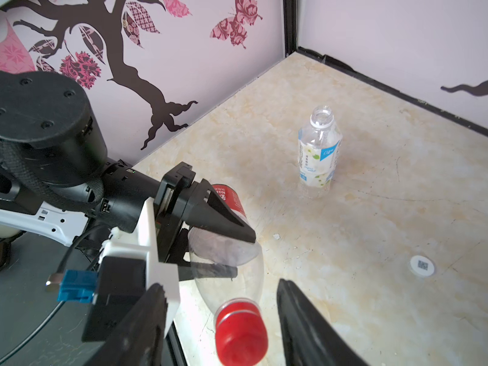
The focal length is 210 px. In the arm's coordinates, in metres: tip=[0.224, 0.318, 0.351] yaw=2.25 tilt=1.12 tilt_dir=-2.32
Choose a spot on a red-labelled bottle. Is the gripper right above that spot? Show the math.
Red-labelled bottle: at (233, 310)
Spot straight below the gripper: (242, 305)
Offset right in the picture ≈ -0.005 m
Offset up in the picture ≈ -0.002 m
Picture right, in the arm's axes = (cos(yaw), sin(yaw)) = (cos(2.25), sin(2.25)) = (-0.628, 0.778)
Picture up, in the arm's axes = (-sin(yaw), cos(yaw)) = (-0.778, -0.628)
Move = offset right × picture right + offset up × picture up = -0.005 × (-0.628, 0.778) + (-0.002) × (-0.778, -0.628) = (0.005, -0.003) m
Target = tip + move = (0.224, 0.318) + (0.005, -0.003) = (0.229, 0.315) m
Length of the move = √(0.005² + (-0.003)²) = 0.006 m
Lined up (within 0.02 m)? 0.006 < 0.02, so yes
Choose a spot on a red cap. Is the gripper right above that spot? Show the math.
Red cap: at (242, 333)
Spot straight below the gripper: (242, 305)
Offset right in the picture ≈ 0.000 m
Offset up in the picture ≈ -0.013 m
Picture right, in the arm's axes = (cos(yaw), sin(yaw)) = (cos(2.25), sin(2.25)) = (-0.628, 0.778)
Picture up, in the arm's axes = (-sin(yaw), cos(yaw)) = (-0.778, -0.628)
Move = offset right × picture right + offset up × picture up = 0.000 × (-0.628, 0.778) + (-0.013) × (-0.778, -0.628) = (0.010, 0.008) m
Target = tip + move = (0.224, 0.318) + (0.010, 0.008) = (0.234, 0.326) m
Length of the move = √(0.010² + 0.008²) = 0.013 m
Lined up (within 0.02 m)? 0.013 < 0.02, so yes
